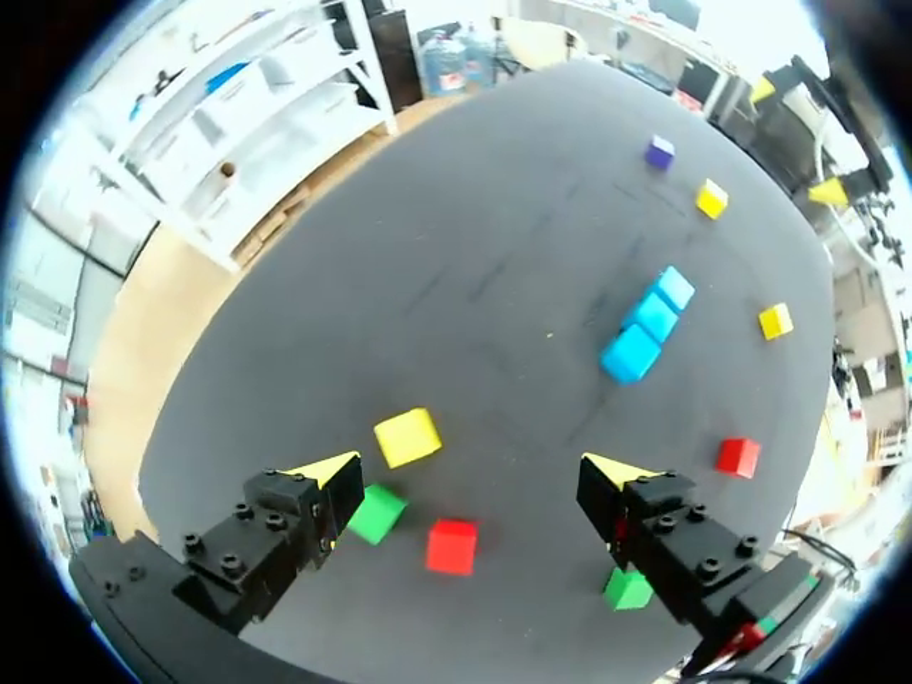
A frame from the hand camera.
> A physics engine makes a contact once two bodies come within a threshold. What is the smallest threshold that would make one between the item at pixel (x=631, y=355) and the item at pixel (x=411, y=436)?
roughly 0.131 metres
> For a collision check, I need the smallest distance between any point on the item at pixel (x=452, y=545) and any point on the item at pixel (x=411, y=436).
roughly 0.047 metres
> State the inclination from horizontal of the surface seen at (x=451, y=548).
roughly 4 degrees
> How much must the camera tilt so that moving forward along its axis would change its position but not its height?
roughly 74 degrees
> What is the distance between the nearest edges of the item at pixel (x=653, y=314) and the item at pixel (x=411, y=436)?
roughly 0.157 metres
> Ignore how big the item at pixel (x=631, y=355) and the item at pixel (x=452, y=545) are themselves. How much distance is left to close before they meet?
roughly 0.148 metres
